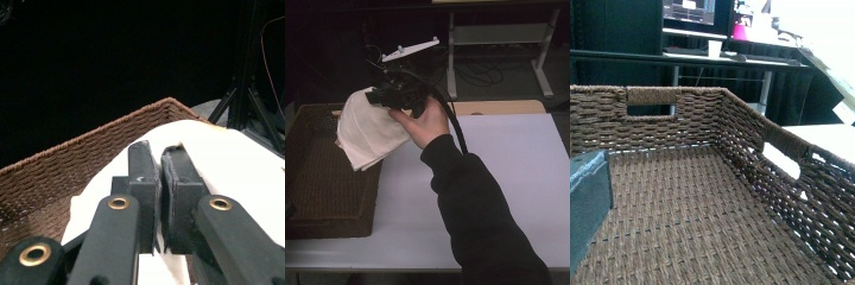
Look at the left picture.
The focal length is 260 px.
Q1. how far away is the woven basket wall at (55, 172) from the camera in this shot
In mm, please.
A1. 447 mm

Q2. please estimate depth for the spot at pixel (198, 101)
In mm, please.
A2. 1536 mm

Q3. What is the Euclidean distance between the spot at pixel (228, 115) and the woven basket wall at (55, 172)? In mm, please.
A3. 1319 mm

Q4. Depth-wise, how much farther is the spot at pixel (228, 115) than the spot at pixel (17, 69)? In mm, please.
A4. 660 mm

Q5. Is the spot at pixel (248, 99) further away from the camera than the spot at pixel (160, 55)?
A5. yes

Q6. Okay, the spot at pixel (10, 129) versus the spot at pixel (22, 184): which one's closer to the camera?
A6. the spot at pixel (22, 184)

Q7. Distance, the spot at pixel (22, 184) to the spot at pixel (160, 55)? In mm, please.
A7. 965 mm

